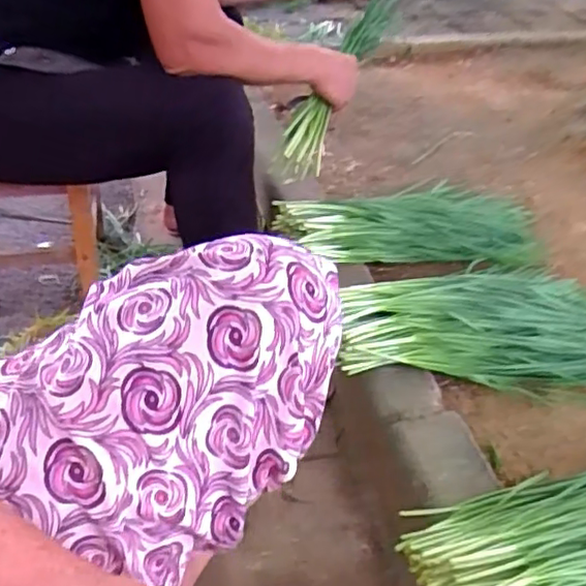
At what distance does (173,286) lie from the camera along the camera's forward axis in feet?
1.098

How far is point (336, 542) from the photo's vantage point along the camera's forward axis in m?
0.779

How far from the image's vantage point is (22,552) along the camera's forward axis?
257 mm

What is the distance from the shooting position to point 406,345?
2.656 ft

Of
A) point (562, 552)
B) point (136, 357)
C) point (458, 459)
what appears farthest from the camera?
point (458, 459)

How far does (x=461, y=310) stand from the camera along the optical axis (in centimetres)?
84.8

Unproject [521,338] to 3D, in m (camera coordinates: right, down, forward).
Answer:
(0.305, 0.061, 0.869)

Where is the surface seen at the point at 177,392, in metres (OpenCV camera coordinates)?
(-0.056, 0.048, 0.307)

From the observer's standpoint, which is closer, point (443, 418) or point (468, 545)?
point (468, 545)

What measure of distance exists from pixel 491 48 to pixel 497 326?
116.2 centimetres

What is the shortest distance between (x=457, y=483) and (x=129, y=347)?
0.502 meters

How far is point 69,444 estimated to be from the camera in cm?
29.5

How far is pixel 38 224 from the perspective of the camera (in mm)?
1240

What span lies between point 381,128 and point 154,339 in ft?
3.838

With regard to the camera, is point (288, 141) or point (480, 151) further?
point (480, 151)

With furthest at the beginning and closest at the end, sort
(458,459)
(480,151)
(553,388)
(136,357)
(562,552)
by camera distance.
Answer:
1. (480,151)
2. (553,388)
3. (458,459)
4. (562,552)
5. (136,357)

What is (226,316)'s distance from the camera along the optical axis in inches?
12.56

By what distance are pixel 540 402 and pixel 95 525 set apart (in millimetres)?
668

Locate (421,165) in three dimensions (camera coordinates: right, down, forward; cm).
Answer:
(25.7, -25.5, 129.5)

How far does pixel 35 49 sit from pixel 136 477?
0.631 m

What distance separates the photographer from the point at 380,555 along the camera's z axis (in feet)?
2.517

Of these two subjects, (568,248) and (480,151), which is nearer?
(568,248)
